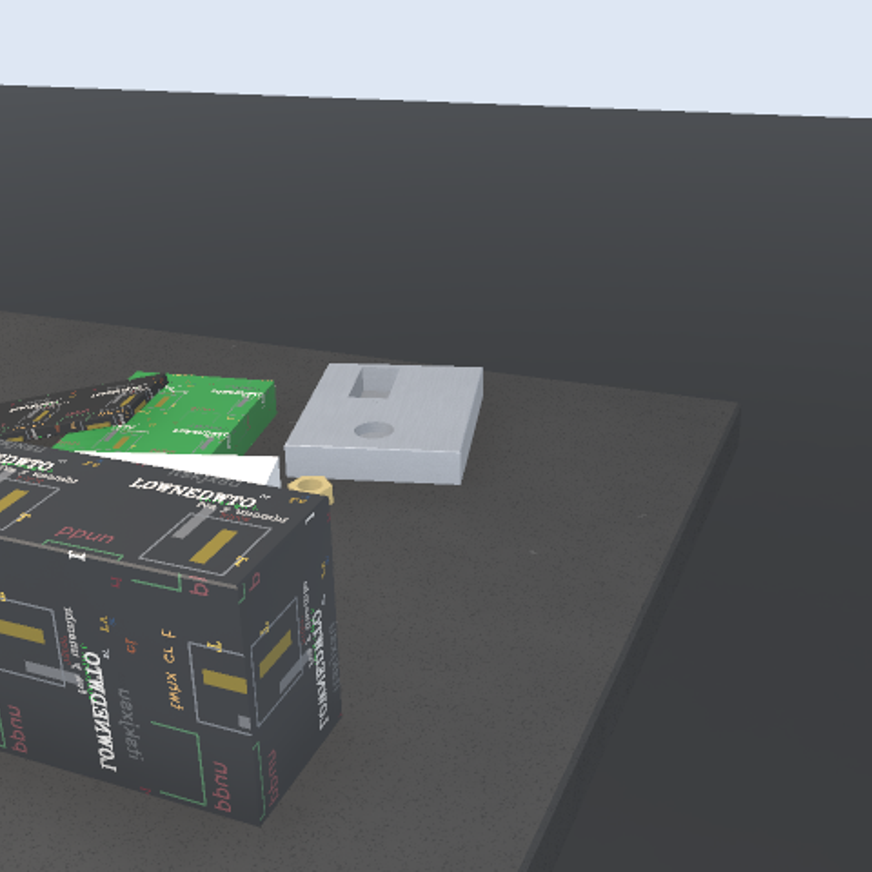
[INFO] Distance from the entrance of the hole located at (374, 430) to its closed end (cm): 0.6
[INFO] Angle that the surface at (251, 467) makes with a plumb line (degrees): 90
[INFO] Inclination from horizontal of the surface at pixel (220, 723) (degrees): 90
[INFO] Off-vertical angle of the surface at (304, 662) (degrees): 0
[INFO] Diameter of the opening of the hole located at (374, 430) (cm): 2.1
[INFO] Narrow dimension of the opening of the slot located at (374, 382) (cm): 2.3
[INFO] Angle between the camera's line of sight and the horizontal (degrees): 25
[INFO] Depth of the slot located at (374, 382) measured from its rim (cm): 1.5
